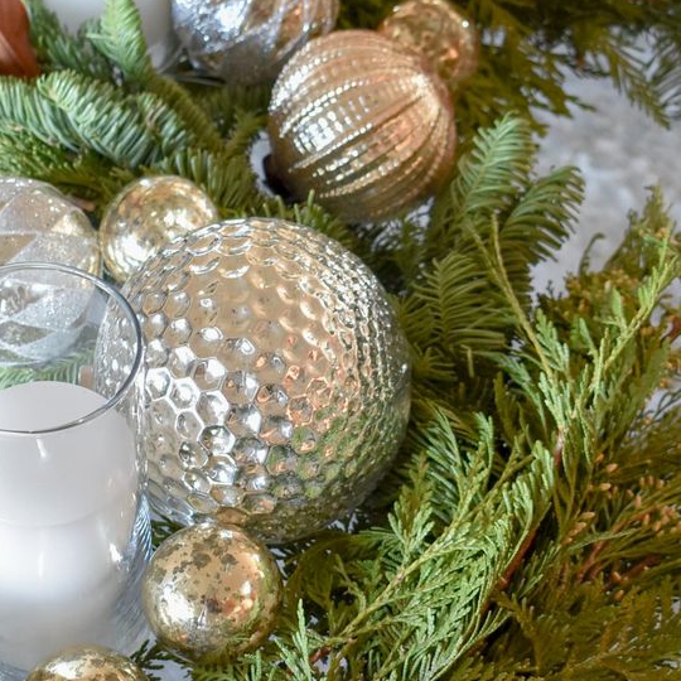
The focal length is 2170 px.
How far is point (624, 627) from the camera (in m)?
0.779
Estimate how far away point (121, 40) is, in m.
0.965
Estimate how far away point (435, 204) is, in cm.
96.5
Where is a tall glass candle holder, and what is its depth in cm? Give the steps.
Position in the image: (39, 459)
Opposite edges: (23, 267), (52, 651)
Size in the image = √((52 − 23)² + (651 − 267)²) = 385 px
Actual size ≈ 14.0 cm
Distance from the camera = focal length × actual size ÷ size in the image = 2170 × 14.0 ÷ 385 = 78.9 cm
